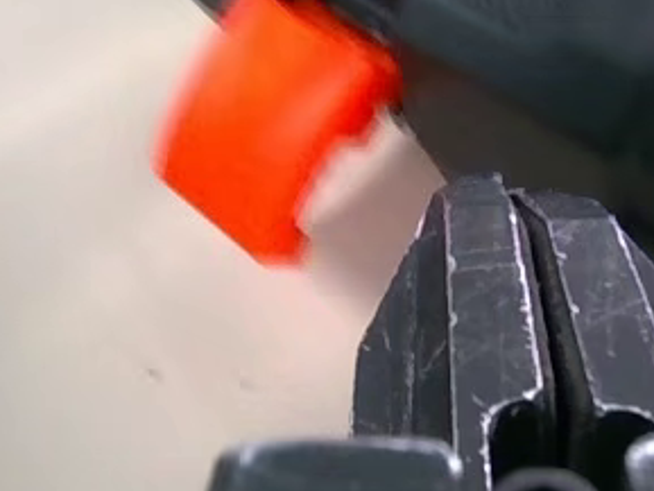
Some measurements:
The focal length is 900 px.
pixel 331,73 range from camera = 13.2 centimeters.
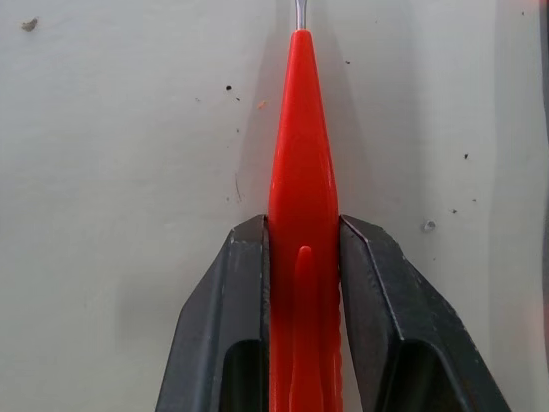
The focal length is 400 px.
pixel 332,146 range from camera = 10.8 centimeters.
